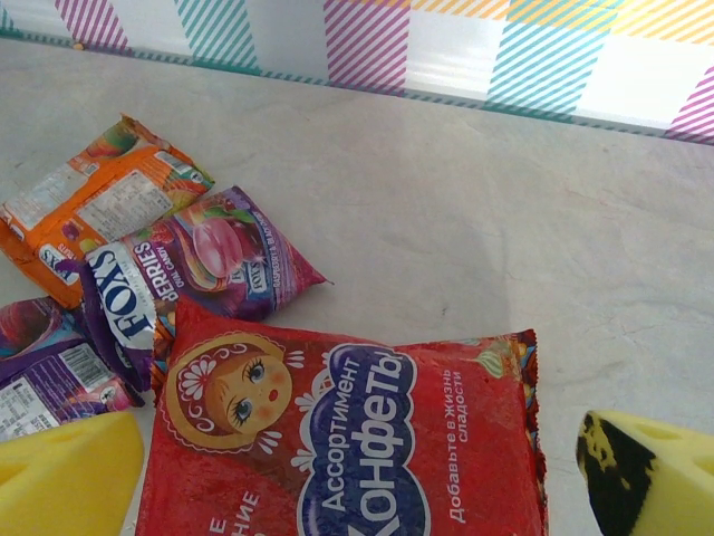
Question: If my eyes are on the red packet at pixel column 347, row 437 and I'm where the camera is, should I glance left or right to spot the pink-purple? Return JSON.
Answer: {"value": "left"}

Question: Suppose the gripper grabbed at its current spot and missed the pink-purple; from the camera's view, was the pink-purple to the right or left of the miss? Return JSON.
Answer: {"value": "left"}

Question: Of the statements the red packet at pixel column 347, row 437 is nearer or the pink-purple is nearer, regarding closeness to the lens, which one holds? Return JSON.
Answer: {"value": "the red packet is nearer"}

